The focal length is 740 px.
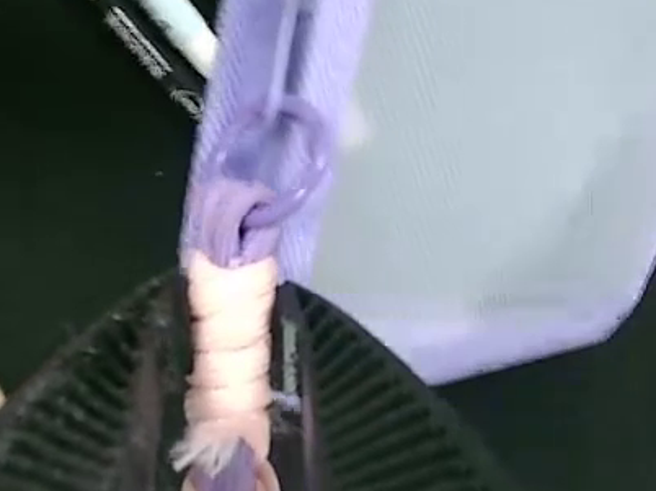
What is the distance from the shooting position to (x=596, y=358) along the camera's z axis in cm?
30.9

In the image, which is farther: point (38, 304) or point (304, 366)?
point (38, 304)

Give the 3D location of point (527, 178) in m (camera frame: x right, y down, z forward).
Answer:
(0.073, -0.025, 0.276)

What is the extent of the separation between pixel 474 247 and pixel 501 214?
1.6 cm

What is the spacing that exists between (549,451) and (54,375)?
0.833ft

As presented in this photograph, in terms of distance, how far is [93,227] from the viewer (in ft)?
0.795

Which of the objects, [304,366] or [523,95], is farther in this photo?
[523,95]

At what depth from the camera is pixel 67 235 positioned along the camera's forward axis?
0.241 metres

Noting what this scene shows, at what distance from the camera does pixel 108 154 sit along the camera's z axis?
0.780 feet

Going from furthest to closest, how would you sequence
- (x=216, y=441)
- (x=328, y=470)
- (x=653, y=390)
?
(x=653, y=390), (x=216, y=441), (x=328, y=470)

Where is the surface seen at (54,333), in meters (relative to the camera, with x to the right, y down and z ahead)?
(-0.093, 0.030, 0.247)

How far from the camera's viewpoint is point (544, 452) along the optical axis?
31.2 centimetres

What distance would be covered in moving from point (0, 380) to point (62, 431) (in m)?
0.171

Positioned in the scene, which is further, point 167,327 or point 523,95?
point 523,95

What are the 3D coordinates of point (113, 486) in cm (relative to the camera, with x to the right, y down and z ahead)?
(-2.6, 2.9, 9.0)

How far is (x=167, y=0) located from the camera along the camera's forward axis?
22.2cm

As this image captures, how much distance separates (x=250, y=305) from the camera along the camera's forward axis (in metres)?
0.122

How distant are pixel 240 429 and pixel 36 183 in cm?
14.5

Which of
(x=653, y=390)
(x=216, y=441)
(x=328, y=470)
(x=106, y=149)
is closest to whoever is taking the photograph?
(x=328, y=470)

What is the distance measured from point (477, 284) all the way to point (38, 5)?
0.179 metres

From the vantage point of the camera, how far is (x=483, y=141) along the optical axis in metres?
0.263

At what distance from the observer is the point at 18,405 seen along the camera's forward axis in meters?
0.097

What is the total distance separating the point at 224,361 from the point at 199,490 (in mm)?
23
